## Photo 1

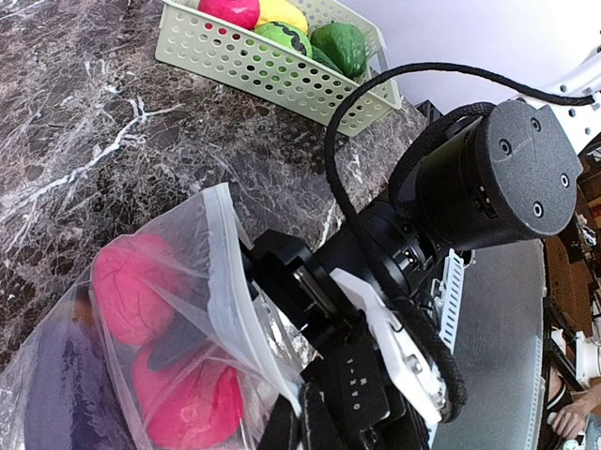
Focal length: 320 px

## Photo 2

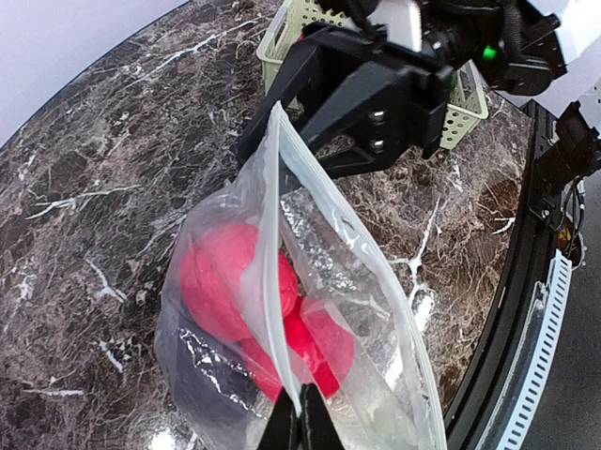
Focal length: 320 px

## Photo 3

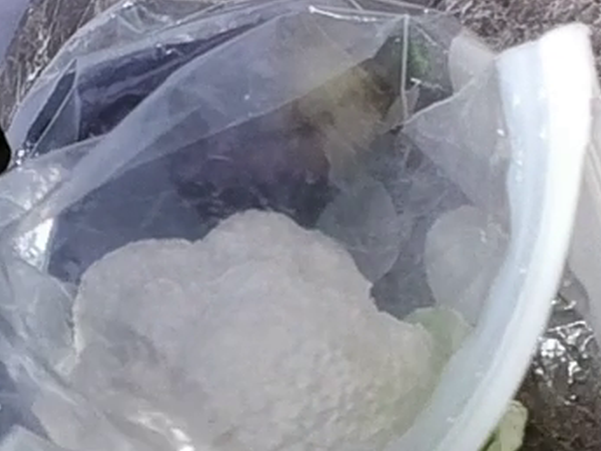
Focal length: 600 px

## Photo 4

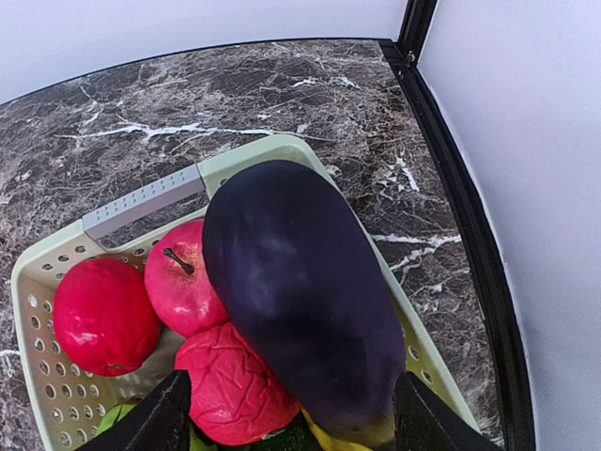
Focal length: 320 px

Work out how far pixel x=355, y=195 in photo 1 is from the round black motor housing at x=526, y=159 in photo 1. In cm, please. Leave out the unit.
27.6

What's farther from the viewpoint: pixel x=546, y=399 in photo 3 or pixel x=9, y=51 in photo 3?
pixel x=9, y=51 in photo 3

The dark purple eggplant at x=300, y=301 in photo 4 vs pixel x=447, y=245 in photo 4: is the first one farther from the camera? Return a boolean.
False

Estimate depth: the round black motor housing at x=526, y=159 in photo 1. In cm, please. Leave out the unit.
10.1

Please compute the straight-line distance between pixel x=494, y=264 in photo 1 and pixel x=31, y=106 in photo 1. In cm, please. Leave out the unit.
70.0

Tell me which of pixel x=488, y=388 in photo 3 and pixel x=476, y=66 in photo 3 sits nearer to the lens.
pixel x=488, y=388 in photo 3

